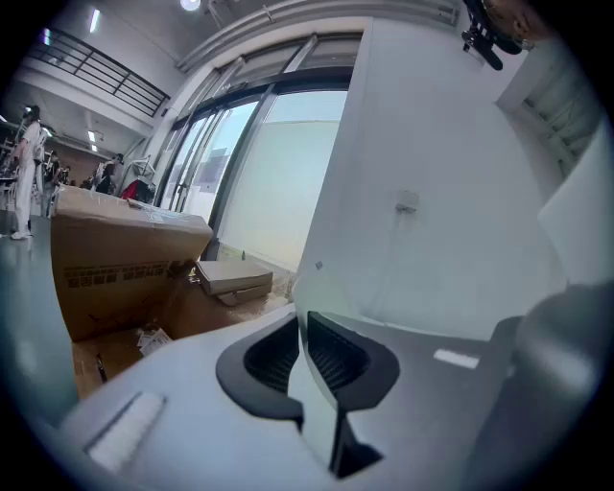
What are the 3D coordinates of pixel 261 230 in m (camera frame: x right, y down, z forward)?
(-0.333, -0.087, 1.111)

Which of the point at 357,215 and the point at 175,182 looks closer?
the point at 357,215

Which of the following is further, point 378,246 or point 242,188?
point 242,188

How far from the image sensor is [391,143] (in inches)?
21.59

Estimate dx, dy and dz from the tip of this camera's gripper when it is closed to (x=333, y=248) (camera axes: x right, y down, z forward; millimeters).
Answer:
(117, -23, 485)

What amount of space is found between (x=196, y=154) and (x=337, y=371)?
2368 mm

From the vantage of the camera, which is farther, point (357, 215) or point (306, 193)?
point (306, 193)

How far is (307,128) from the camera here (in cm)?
107.2

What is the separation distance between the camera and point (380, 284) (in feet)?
1.74

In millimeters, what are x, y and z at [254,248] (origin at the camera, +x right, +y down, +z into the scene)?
(-392, 59, 1121)

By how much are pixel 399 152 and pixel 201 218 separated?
2.960 feet

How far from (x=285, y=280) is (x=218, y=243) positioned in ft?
2.44

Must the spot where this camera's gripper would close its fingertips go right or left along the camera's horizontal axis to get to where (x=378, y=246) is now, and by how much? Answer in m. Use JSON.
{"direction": "right", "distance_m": 0.295}

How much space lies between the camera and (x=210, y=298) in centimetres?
39.6

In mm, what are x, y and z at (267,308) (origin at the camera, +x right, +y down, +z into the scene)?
(-127, 234, 468)

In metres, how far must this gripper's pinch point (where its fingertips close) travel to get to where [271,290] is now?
0.54

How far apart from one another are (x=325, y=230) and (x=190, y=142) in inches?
102.21

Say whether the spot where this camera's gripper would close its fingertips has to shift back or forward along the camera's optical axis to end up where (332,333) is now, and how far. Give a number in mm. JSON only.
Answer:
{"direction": "back", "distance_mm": 35}

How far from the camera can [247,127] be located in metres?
1.18

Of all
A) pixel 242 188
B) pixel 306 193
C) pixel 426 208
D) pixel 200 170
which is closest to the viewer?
pixel 426 208

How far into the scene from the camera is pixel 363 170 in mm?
583

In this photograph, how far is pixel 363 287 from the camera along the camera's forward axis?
1.798 ft

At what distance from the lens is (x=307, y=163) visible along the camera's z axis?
103.2 centimetres

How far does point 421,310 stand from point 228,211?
4.986 ft

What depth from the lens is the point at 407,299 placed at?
1.603 ft

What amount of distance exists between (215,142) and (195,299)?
190.6cm

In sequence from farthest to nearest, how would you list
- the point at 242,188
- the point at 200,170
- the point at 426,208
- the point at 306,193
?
the point at 200,170 → the point at 242,188 → the point at 306,193 → the point at 426,208
